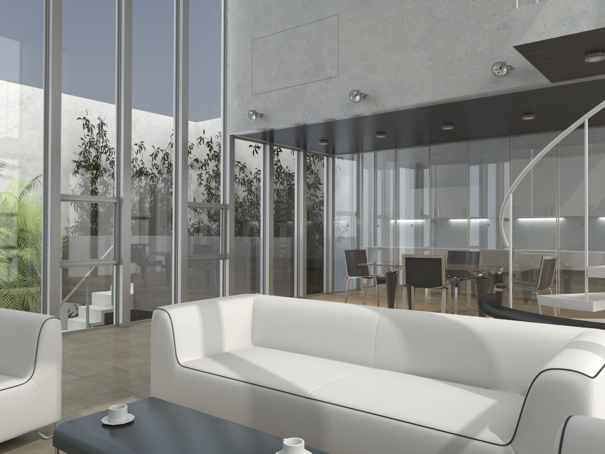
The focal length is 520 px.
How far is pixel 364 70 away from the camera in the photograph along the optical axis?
6.54m

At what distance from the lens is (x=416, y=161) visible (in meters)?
9.09

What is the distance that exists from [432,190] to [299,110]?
2982mm

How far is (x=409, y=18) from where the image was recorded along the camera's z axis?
20.2 ft

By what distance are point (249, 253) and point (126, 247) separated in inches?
92.4

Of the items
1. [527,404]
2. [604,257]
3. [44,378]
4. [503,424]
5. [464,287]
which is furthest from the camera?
[464,287]

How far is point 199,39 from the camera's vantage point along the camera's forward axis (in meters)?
7.69

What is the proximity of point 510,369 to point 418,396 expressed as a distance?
0.52m

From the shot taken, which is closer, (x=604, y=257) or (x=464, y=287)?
(x=604, y=257)

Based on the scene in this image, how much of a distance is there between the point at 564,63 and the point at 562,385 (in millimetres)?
3654

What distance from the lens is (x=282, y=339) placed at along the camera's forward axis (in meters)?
3.63

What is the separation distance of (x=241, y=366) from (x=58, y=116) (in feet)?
13.8

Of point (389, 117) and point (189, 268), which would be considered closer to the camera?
point (389, 117)

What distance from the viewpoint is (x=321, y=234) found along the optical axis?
10063 millimetres

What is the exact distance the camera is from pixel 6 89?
559 cm

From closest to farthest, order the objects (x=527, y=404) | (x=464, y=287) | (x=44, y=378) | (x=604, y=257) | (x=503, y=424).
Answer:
(x=527, y=404) → (x=503, y=424) → (x=44, y=378) → (x=604, y=257) → (x=464, y=287)

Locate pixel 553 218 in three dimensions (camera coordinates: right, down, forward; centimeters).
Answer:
(372, -13, 775)

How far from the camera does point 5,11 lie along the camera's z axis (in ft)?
18.3

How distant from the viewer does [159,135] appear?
7.14 metres

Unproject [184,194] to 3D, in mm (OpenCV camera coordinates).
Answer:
(-1648, -450, 7323)

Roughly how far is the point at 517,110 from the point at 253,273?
4617mm

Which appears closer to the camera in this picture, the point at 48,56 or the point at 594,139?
the point at 48,56

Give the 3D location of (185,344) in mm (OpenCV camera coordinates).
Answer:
(-750, 750, 3352)
